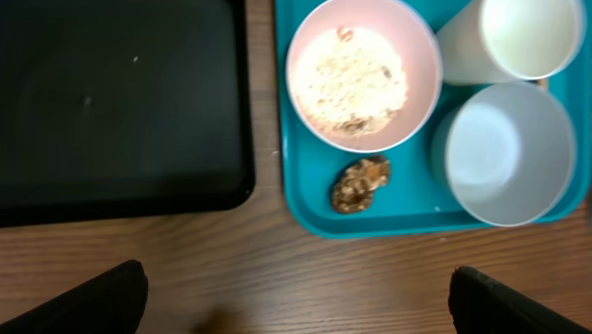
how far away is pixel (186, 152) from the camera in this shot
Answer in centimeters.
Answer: Approx. 26.9 cm
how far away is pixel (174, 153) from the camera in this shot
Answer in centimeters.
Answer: Approx. 26.8 cm
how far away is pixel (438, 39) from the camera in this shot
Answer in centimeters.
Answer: Approx. 27.2 cm
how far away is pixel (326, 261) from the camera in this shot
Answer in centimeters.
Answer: Approx. 29.5 cm
